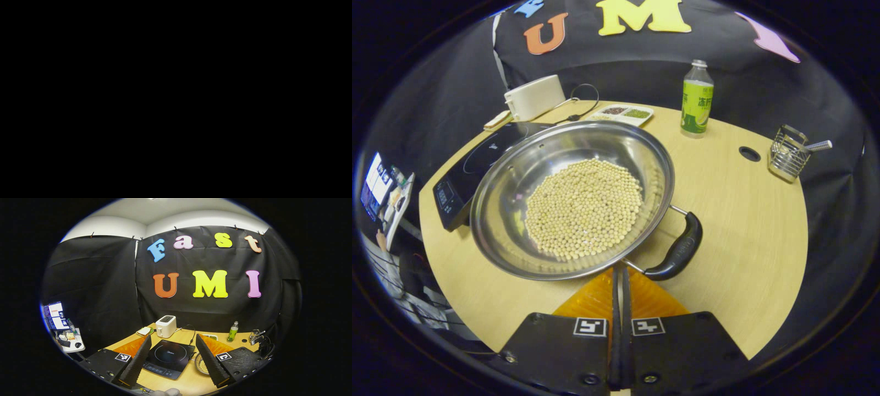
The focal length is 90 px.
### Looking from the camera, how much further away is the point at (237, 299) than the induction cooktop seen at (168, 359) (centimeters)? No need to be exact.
30 cm

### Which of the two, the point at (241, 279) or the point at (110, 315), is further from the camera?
the point at (110, 315)

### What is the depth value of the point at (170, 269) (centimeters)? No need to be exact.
92 cm

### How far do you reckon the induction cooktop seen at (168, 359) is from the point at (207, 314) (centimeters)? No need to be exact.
60 cm

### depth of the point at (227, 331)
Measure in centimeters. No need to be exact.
74 cm

